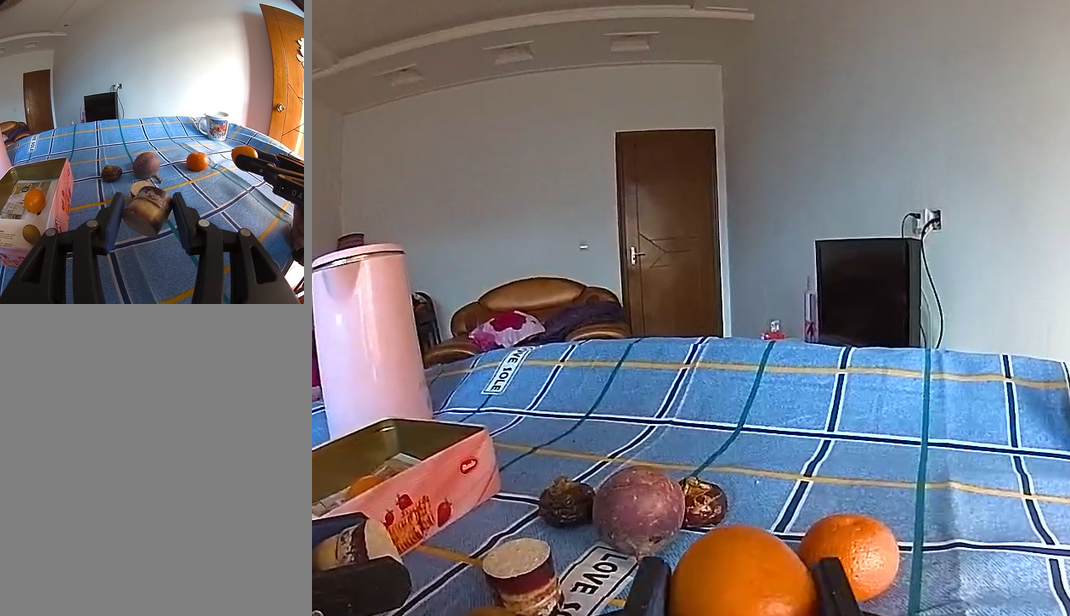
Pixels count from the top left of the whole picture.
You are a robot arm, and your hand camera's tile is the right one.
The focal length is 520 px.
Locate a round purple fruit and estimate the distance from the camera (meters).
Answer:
[639,511], 0.239 meters

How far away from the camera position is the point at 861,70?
6.902ft

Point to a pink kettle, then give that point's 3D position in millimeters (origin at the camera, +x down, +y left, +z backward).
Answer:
(367,338), at (11, 352, -494)

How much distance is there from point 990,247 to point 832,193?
3.895ft

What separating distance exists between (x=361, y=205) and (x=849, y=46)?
4.041 m

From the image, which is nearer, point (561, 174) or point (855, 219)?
point (855, 219)

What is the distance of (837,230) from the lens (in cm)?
246.7

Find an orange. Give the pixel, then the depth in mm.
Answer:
(744, 605), 89 mm

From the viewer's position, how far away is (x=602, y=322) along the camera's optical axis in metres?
3.720

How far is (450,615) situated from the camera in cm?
19.9

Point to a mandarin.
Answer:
(854, 554)

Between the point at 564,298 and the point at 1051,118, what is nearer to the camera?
the point at 1051,118

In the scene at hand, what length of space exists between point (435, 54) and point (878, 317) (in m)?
3.816

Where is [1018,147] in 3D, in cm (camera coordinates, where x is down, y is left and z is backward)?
(-51.8, -89.3, -123.7)

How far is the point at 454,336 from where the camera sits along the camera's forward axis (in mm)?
3876

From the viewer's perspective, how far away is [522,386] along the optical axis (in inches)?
22.39

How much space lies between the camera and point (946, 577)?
0.201m

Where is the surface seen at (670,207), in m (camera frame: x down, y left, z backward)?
(-0.904, 0.192, -4.628)

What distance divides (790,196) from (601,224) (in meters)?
1.934

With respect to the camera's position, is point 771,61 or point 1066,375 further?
point 771,61

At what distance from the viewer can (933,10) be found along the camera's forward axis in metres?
1.521
